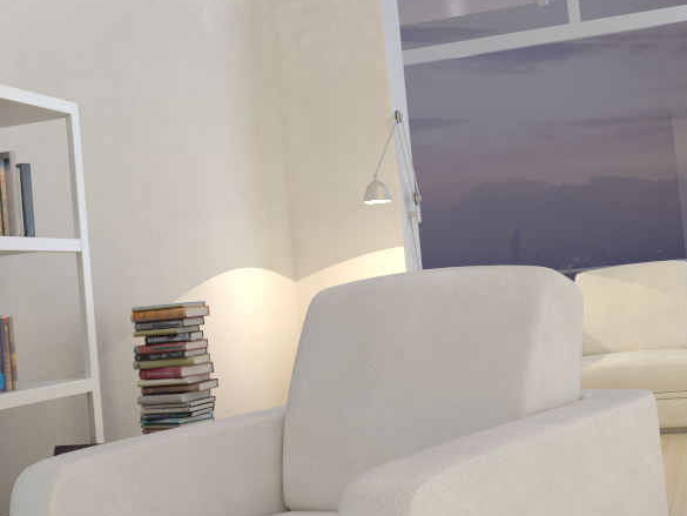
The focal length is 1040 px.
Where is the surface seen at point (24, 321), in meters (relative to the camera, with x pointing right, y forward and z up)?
(-1.18, 3.95, -0.23)

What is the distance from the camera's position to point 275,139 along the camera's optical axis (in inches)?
248

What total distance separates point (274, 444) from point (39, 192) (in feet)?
7.22

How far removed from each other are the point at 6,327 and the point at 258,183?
9.50 ft

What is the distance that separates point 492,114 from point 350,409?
38.8 feet

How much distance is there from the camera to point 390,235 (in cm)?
616

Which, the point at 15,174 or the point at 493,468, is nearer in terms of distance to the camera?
the point at 493,468

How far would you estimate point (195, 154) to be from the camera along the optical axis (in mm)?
5332

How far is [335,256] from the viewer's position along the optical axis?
6.28 meters

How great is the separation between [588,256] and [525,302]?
40.4 ft

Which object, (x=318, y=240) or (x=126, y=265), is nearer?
(x=126, y=265)

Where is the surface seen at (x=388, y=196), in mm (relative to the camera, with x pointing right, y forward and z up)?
(238, 5508, 324)

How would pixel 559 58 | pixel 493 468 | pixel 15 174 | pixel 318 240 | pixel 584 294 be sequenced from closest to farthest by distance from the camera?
pixel 493 468 < pixel 15 174 < pixel 584 294 < pixel 318 240 < pixel 559 58

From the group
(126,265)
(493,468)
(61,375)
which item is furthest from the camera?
(126,265)

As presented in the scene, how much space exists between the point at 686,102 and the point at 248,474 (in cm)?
672

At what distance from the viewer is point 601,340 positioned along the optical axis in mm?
5703

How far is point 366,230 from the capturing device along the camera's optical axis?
20.4 feet

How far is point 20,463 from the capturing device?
12.7 ft

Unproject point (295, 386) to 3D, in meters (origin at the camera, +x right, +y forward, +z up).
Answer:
(-0.10, 2.28, -0.28)

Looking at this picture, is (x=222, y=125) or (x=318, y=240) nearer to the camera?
(x=222, y=125)

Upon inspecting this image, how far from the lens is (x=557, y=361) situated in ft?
6.47

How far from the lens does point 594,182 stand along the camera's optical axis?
553 inches

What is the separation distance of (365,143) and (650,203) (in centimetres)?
914
